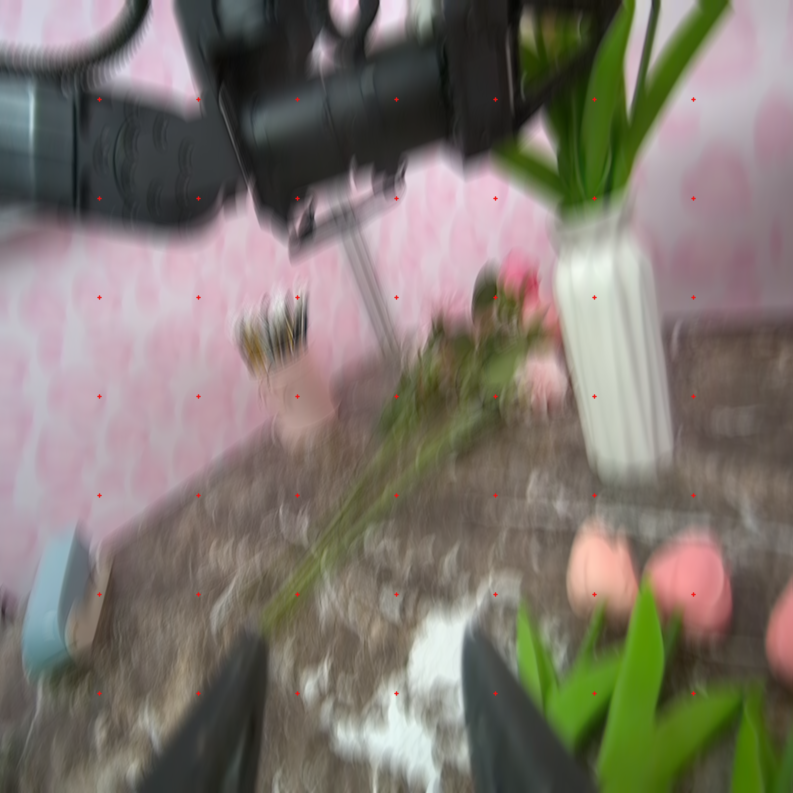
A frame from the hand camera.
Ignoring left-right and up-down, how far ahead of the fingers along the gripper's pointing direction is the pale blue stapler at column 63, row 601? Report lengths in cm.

22.1 centimeters

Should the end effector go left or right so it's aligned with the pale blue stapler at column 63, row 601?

Left

